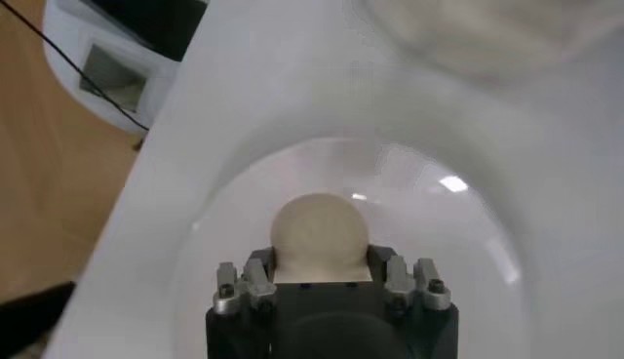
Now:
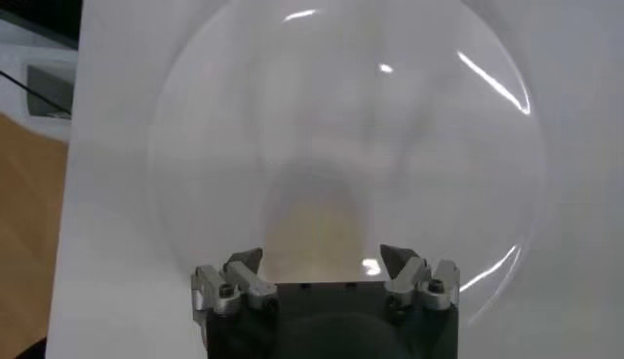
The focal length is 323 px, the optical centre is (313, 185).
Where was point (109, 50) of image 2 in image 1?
[177, 135]
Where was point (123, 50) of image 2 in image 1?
[189, 139]
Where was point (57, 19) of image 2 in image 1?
[135, 20]
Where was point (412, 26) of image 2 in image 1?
[446, 210]
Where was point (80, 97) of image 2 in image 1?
[138, 168]
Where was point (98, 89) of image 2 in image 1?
[156, 166]
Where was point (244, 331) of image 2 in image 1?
on the gripper
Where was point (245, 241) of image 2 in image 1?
hidden
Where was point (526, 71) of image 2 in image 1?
[534, 275]
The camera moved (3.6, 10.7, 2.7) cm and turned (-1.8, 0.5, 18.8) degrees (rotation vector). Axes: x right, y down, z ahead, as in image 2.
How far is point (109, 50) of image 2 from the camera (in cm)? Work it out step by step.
In image 1: (177, 135)
Lens distortion: small
With the camera's turn undone = (177, 135) rotated by (1.8, -0.5, -18.8) degrees = (163, 172)
Parallax in y = 172 - 50 = 122 px
Pixels from centre = 172 - 185 = -13 px
Depth = (focal length * move down - pixels from centre * move ahead) / parallax = (323 * 10.7 - (-13) * 2.7) / 122 = (3456.1 - (-35.1)) / 122 = 3491.2 / 122 = 28.6 cm
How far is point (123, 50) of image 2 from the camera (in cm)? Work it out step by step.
In image 1: (189, 139)
Lens distortion: small
With the camera's turn undone = (189, 139) rotated by (1.8, -0.5, -18.8) degrees = (175, 172)
Parallax in y = 172 - 50 = 122 px
Pixels from centre = 172 - 185 = -13 px
Depth = (focal length * move down - pixels from centre * move ahead) / parallax = (323 * 10.7 - (-13) * 2.7) / 122 = (3456.1 - (-35.1)) / 122 = 3491.2 / 122 = 28.6 cm
